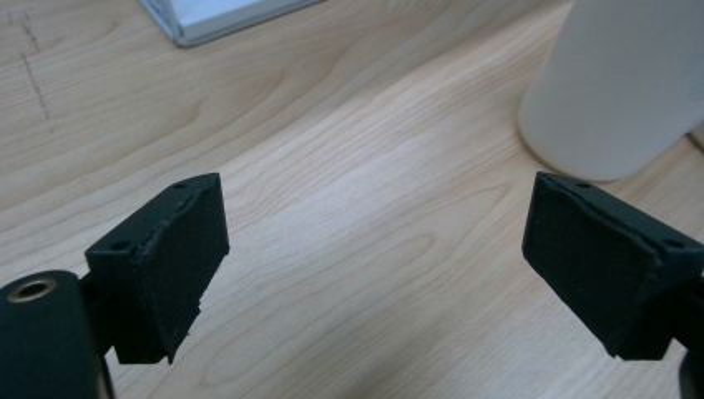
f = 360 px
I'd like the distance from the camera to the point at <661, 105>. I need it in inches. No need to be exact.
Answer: Roughly 5 inches.
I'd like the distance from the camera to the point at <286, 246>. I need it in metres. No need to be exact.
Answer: The point at <286, 246> sits about 0.15 metres away.
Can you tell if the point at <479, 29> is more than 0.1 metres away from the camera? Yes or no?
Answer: yes
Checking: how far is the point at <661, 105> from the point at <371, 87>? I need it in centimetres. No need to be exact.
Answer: Straight line: 13 centimetres.
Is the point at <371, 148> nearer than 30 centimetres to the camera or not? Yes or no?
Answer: yes
